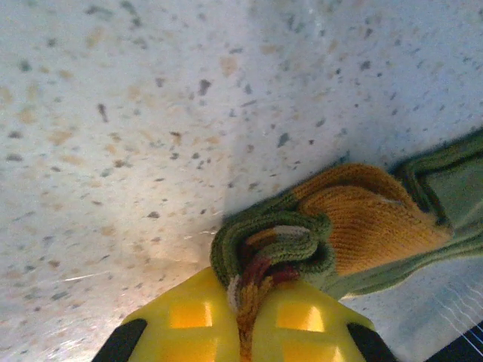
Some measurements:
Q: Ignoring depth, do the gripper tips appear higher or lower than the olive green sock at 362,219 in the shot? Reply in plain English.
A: The gripper tips are lower in the shot.
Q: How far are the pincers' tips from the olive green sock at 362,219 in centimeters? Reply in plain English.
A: Distance from the fingertips to the olive green sock at 362,219: 4.4 cm.
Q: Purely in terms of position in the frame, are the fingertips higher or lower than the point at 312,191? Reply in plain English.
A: The fingertips are lower in the frame.
